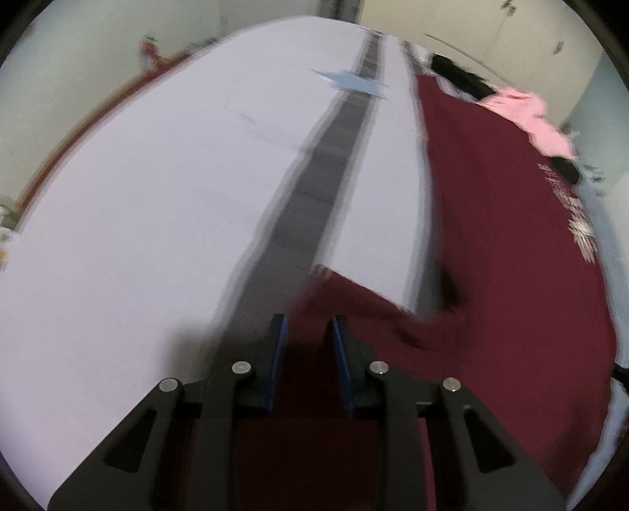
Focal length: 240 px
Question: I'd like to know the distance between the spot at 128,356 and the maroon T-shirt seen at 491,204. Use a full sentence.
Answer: The real-world distance between the spot at 128,356 and the maroon T-shirt seen at 491,204 is approximately 0.285m.

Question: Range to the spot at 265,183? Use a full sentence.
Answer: Along the camera's viewing axis, the spot at 265,183 is 0.141m out.

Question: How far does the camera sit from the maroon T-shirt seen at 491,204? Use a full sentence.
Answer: The z-distance from the camera to the maroon T-shirt seen at 491,204 is 0.165m.

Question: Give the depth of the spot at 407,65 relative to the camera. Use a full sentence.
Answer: The distance between the lens and the spot at 407,65 is 0.285m.

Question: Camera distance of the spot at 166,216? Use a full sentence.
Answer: The distance from the camera to the spot at 166,216 is 0.126m.

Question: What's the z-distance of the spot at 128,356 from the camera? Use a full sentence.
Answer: The spot at 128,356 appears at a camera distance of 0.092m.

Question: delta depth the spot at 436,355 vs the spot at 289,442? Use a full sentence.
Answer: Seen from the camera, the spot at 436,355 lies further off than the spot at 289,442 by about 0.026m.

